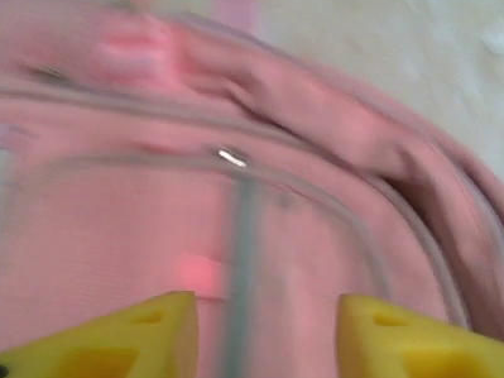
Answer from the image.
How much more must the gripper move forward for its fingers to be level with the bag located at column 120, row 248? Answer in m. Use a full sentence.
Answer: For the fingertips to be even with the bag located at column 120, row 248, the arm must advance 0.080m.
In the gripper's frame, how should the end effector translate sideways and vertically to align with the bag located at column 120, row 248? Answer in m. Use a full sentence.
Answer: To center the bag located at column 120, row 248 on the tool axis, the gripper moves 0.055m left and 0.047m down.
